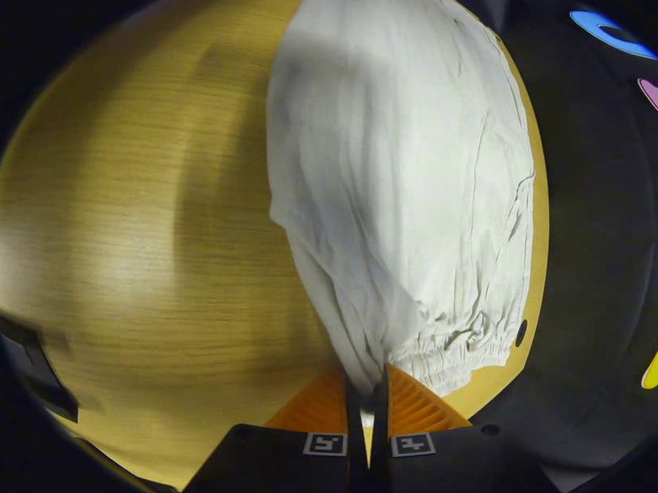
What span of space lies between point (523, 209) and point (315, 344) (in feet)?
1.02

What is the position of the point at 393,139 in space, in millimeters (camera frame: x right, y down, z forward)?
(36, -73, 136)

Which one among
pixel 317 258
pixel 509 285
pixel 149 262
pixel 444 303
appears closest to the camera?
pixel 149 262

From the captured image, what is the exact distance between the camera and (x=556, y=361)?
311 millimetres

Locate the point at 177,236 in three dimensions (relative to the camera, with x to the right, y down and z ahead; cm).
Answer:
(-6.4, -0.5, 9.4)

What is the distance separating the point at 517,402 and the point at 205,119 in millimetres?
701

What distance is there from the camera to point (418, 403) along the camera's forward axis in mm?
85

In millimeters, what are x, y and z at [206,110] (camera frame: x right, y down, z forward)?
(-60, -72, 94)

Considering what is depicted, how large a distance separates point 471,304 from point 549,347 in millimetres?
406

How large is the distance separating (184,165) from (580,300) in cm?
59.2

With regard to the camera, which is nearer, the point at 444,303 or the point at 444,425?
the point at 444,425

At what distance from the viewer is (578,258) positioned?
312 millimetres

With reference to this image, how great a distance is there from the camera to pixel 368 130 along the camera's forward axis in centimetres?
12.6

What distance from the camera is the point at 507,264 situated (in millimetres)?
236

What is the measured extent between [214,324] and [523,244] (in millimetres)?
344

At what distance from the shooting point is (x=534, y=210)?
31.4 cm

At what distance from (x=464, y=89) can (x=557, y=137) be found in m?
0.40

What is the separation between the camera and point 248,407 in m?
0.11

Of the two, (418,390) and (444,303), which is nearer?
(418,390)

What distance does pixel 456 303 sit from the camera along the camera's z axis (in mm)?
175

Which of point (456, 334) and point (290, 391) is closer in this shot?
point (290, 391)

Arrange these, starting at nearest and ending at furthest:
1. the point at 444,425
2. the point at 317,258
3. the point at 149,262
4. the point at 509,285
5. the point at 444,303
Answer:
the point at 444,425, the point at 149,262, the point at 317,258, the point at 444,303, the point at 509,285

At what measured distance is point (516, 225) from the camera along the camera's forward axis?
247 mm
